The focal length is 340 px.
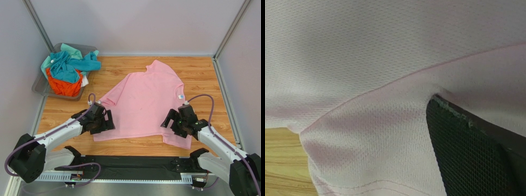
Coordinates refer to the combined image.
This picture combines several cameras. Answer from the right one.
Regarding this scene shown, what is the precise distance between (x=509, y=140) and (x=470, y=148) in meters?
0.014

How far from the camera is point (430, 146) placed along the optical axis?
173 mm

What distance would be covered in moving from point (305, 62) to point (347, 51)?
0.025 metres

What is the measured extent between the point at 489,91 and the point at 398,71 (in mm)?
38

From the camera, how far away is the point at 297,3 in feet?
0.487

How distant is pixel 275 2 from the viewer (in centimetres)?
15.1

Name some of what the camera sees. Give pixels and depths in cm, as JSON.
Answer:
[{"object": "folded sleeve", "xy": [377, 158], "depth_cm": 18.8}]

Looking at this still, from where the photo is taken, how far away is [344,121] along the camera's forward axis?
18.0 cm

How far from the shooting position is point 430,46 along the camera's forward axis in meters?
0.143

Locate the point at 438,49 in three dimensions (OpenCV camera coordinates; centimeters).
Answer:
(1.7, -2.0, 14.3)

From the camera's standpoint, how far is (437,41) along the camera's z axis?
0.463 ft

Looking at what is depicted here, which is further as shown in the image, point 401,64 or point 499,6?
point 401,64

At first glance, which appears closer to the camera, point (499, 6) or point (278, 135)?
point (499, 6)

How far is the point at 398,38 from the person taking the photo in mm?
145

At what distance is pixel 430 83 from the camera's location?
153mm

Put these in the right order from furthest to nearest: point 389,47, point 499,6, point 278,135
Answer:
point 278,135, point 389,47, point 499,6

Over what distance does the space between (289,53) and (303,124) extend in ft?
0.148

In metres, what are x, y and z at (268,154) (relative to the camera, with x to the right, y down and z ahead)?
(-0.082, 0.037, 0.216)
